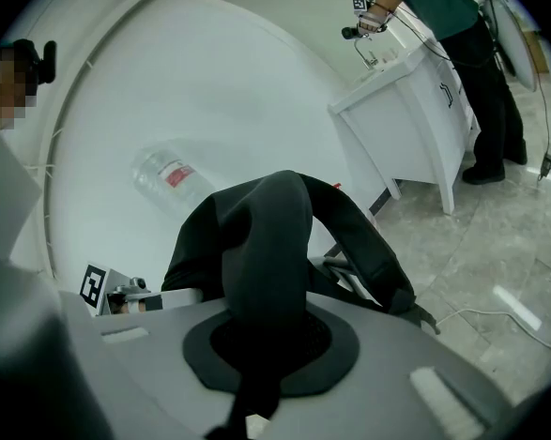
<question>Which one's further back, the spot at [370, 114] or the spot at [405, 192]? Answer in a sentence.</question>
<answer>The spot at [405, 192] is further.</answer>
<question>Of the spot at [363, 193] and the spot at [285, 126], which has the smaller depth? Answer in a sentence.</question>
<answer>The spot at [285, 126] is in front.</answer>
<question>Distance, the spot at [370, 114] to the spot at [405, 192]? Answer in a sentence.</question>
<answer>My estimate is 78.0 centimeters.</answer>
<question>The spot at [340, 125] is less than 35 centimeters from camera, true?</question>
<answer>No</answer>
